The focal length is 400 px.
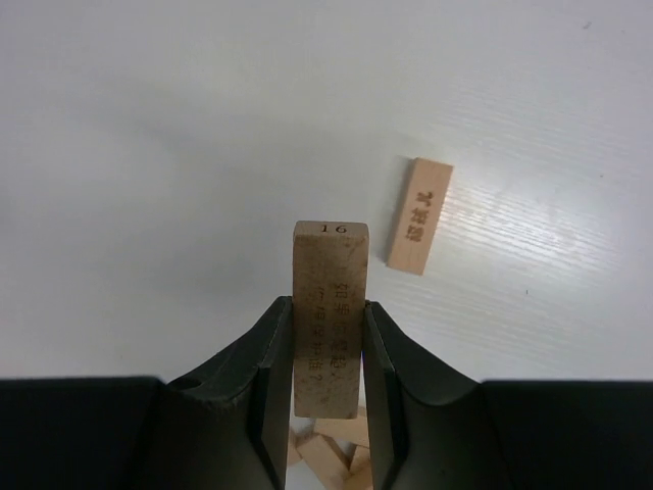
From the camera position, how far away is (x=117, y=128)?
0.303 metres

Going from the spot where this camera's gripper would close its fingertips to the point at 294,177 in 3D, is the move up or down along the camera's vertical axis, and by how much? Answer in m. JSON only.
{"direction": "up", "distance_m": 0.075}

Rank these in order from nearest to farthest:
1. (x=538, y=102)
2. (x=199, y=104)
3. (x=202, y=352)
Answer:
(x=538, y=102) < (x=199, y=104) < (x=202, y=352)

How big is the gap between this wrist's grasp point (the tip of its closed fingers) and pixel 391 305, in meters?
0.162

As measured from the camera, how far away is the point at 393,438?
0.067 metres

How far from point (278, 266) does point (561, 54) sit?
24.7 cm

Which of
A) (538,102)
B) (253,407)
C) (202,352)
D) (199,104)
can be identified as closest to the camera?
(253,407)

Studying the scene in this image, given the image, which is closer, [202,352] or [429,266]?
[429,266]

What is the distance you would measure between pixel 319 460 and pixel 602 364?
0.742 ft

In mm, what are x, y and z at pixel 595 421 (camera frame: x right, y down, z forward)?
(21, 13, 31)

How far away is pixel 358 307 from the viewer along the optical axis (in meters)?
0.134

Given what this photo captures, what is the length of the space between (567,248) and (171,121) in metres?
0.304

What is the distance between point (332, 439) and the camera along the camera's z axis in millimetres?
315

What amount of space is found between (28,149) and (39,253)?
0.272 feet

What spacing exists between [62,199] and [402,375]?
336 millimetres

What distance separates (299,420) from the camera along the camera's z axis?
0.322m

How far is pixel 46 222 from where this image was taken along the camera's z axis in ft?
1.047

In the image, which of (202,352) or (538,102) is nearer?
(538,102)

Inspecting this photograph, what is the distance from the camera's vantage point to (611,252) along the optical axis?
0.928 feet

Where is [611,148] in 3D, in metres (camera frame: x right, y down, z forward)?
(0.191, -0.070, 0.273)

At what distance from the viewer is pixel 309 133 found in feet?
0.954

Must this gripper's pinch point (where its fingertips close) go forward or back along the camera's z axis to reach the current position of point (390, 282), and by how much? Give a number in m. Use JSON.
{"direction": "forward", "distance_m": 0.152}

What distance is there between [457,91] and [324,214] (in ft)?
0.416

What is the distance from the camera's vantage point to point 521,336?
0.975ft

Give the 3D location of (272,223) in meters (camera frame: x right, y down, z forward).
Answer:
(-0.046, -0.020, 0.302)

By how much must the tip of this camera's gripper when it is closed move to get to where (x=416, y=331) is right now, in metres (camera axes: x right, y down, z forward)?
(0.066, 0.040, 0.155)
